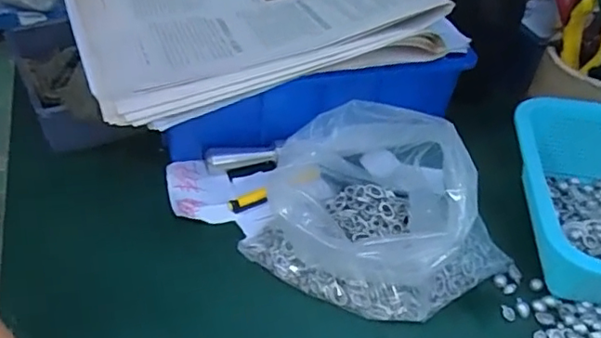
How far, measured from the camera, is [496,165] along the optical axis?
0.565 meters

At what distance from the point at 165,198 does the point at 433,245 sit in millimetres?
225

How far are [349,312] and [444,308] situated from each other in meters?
0.069

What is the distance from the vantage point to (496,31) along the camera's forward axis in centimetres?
54.4

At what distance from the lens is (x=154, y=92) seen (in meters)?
0.414

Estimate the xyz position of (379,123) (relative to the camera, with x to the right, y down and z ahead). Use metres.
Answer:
(0.060, -0.035, 0.441)

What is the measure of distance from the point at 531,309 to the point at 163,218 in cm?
28.8

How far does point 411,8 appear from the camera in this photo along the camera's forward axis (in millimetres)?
460

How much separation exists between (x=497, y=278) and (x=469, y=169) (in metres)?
0.102

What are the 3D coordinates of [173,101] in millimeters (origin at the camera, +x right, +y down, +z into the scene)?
(-91, -48, 414)

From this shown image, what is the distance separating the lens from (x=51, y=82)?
1.651 feet

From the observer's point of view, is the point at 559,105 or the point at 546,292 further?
the point at 559,105

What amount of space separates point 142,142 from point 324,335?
0.248 m

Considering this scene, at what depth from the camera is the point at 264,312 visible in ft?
1.330

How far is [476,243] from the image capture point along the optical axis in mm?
441

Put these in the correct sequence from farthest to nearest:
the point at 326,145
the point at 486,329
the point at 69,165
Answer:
the point at 69,165, the point at 326,145, the point at 486,329

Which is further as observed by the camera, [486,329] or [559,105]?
[559,105]

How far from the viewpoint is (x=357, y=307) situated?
40.7 centimetres

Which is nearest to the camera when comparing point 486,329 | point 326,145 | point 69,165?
point 486,329

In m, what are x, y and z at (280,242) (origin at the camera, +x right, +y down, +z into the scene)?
(-0.015, 0.055, 0.427)

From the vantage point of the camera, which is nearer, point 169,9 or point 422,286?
point 422,286

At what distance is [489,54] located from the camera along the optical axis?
0.562 metres

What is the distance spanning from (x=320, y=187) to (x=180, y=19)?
0.656 feet
